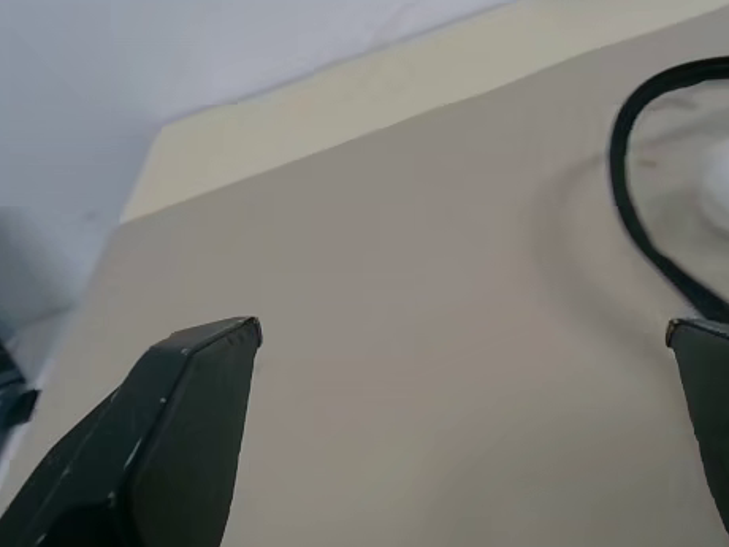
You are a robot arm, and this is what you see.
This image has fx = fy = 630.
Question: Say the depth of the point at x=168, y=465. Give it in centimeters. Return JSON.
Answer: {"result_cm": 6.7}

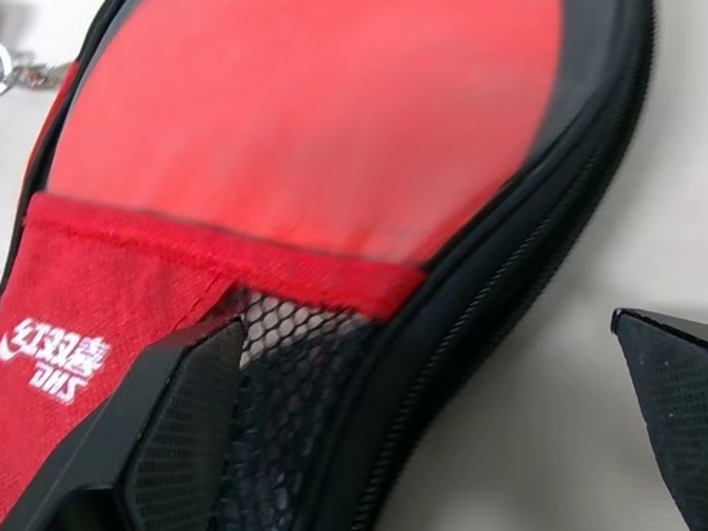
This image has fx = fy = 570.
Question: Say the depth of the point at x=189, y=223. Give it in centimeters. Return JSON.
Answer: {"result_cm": 12.7}

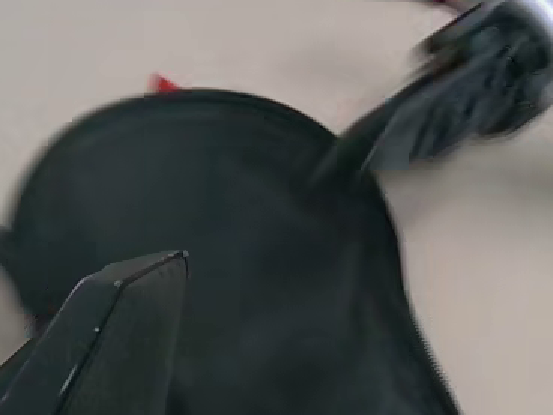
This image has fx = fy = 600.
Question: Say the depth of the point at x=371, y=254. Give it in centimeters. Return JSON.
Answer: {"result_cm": 26.8}

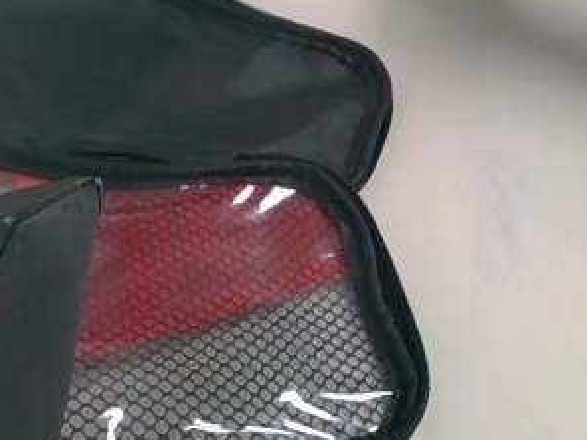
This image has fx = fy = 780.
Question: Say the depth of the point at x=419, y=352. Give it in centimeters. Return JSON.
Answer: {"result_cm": 24.9}

